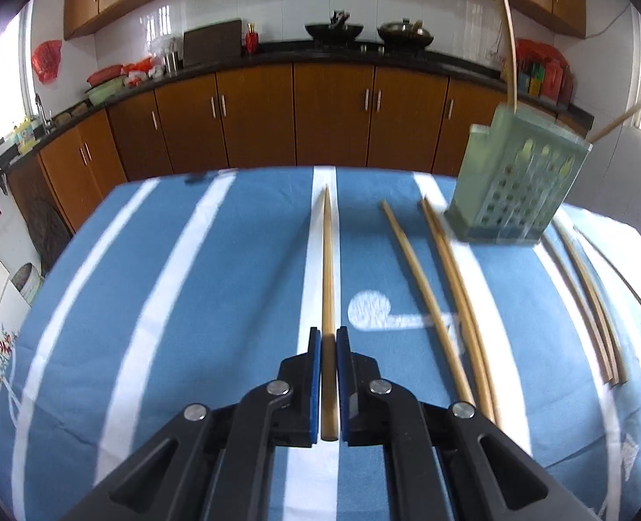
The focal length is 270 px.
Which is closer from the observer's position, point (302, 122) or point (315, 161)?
point (302, 122)

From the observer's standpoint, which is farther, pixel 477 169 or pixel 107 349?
pixel 477 169

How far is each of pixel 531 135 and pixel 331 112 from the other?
1221mm

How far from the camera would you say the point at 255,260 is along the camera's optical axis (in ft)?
0.748

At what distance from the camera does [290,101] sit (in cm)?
114.9

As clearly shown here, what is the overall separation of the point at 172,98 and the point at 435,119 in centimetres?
139.0

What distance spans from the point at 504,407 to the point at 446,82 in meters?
1.422

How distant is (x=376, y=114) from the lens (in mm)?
1186

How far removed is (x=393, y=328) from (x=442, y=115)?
4.561ft

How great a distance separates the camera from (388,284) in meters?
0.210

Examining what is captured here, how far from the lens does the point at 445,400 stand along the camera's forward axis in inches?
5.56

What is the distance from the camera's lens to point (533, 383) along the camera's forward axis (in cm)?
13.8

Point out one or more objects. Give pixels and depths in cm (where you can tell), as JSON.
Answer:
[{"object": "long tan wooden chopstick", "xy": [328, 264]}, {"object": "blue-and-white striped worktop", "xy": [163, 300], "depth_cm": 19.6}]

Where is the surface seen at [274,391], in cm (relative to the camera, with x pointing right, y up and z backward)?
(-1.4, -3.8, -7.1)

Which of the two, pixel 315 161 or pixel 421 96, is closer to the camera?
pixel 421 96

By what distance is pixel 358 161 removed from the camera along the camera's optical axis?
1387mm

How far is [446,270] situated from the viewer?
0.715ft

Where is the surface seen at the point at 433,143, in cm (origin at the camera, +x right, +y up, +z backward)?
(61.2, 64.3, -127.5)
